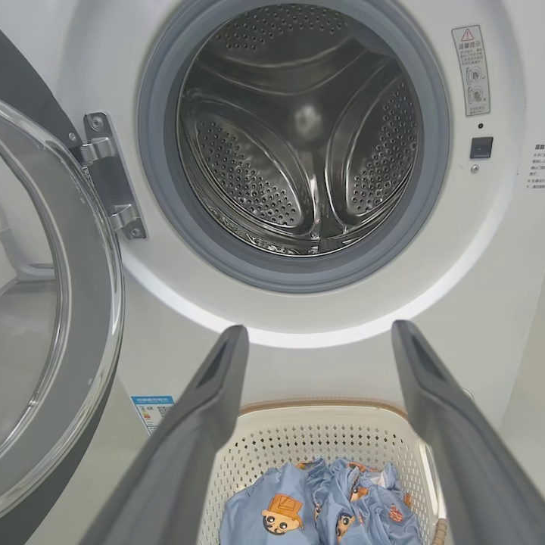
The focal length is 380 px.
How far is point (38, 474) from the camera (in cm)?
20.6
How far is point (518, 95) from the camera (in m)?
0.360
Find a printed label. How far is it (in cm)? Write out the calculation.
Location: (467, 36)
Endpoints: (466, 26), (480, 114)
Span in the image = sqrt((480 - 466)^2 + (114 - 26)^2) = 89 px
Real span ≈ 8.2 cm
Distance = focal length * real span / span in the image = 380 * 8.2 / 89 = 35.0 cm
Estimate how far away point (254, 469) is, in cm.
56.7
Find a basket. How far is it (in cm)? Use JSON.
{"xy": [359, 432], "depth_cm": 54.8}
